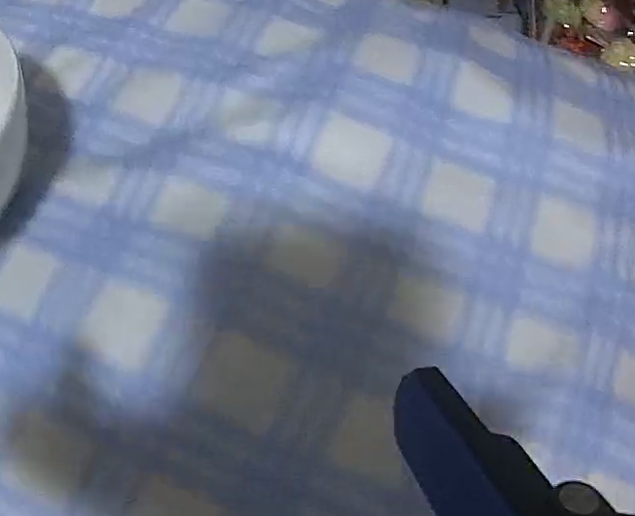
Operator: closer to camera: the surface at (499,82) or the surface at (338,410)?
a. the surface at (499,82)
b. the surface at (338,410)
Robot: b.
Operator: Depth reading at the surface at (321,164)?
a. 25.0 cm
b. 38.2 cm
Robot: a.
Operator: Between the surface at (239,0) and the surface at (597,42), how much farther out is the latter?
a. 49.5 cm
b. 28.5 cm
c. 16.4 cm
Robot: a.
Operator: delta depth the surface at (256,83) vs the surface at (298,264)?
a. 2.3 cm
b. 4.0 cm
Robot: b.
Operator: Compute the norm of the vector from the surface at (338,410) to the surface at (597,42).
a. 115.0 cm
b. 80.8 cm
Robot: b.
